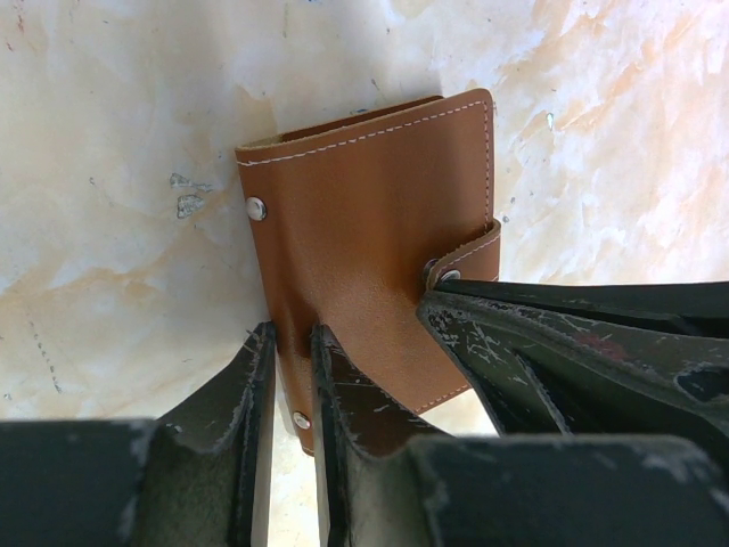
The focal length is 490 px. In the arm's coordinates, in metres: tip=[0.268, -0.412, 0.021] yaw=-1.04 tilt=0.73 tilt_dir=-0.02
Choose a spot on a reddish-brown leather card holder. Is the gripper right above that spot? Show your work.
Reddish-brown leather card holder: at (367, 185)
Going straight down, the gripper lands at: (281, 327)
Error right in the image ≈ 0.020 m
Error up in the image ≈ 0.045 m
Image right, in the arm's axes = (cos(yaw), sin(yaw)) = (cos(-1.04), sin(-1.04)) = (0.506, -0.862)
Image up, in the arm's axes = (-sin(yaw), cos(yaw)) = (0.862, 0.506)
Move = error right * image right + error up * image up = 0.020 * (0.506, -0.862) + 0.045 * (0.862, 0.506) = (0.049, 0.006) m
Target = tip + move = (0.268, -0.412) + (0.049, 0.006) = (0.317, -0.406) m
Length of the move = sqrt(0.049^2 + 0.006^2) = 0.049 m
Lined up (within 0.02 m)? 0.049 >= 0.02, so no
